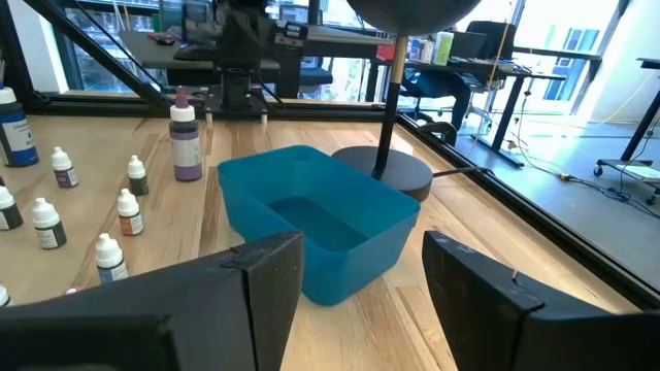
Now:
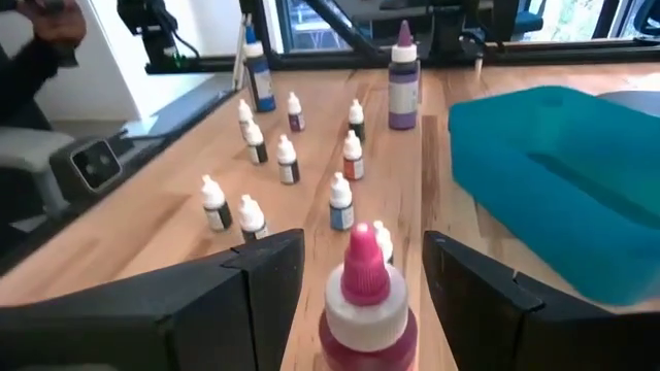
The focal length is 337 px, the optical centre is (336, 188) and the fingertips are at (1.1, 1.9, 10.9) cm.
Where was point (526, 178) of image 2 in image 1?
[271, 223]
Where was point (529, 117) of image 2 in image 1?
[287, 170]
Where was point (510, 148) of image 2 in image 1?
[260, 200]
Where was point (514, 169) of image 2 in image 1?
[263, 216]
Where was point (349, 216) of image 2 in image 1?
[121, 274]
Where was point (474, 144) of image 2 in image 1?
[241, 196]
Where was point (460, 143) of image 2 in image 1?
[229, 195]
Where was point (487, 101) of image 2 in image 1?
[251, 158]
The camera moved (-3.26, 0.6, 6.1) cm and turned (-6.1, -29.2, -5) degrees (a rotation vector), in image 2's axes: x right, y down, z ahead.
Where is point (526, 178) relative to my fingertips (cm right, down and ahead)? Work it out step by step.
Same point in image 1: (271, 223)
Lens distortion: small
Without the rotation = (271, 223) rotated by (6.1, 29.2, 5) degrees = (446, 189)
Parallax in x = 446 - 526 = -80 px
Pixels from centre = 446 - 336 = 110 px
Depth = (focal length * move right - pixels from centre * move ahead) / parallax = (337 * (-3.26) - 110 * 6.1) / (-80) = (-1098.62 - 671) / (-80) = -1769.62 / (-80) = 22.1 cm
Right of the camera ~ 12.6 cm
Down from the camera ~ -0.6 cm
From the fingertips = (right, down, depth) - fingertips = (12.6, -0.6, 22.1) - (1.1, 1.9, 10.9) = (11.5, -2.5, 11.2) cm
Between the fingers? no
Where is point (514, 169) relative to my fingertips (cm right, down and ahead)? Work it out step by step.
Same point in image 1: (263, 216)
Lens distortion: small
Without the rotation = (263, 216) rotated by (6.1, 29.2, 5) degrees = (438, 181)
Parallax in x = 438 - 514 = -76 px
Pixels from centre = 438 - 336 = 102 px
Depth = (focal length * move right - pixels from centre * move ahead) / parallax = (337 * (-3.26) - 102 * 6.1) / (-76) = (-1098.62 - 622.2) / (-76) = -1720.82 / (-76) = 22.6 cm
Right of the camera = (x - centre x) * depth / focal length = (514 - 336) * 22.6 / 337 = 11.9 cm
Down from the camera = (y - centre y) * depth / focal length = (169 - 188) * 22.6 / 337 = -1.3 cm
From the fingertips = (right, down, depth) - fingertips = (11.9, -1.3, 22.6) - (1.1, 1.9, 10.9) = (10.8, -3.2, 11.7) cm
Between the fingers? no
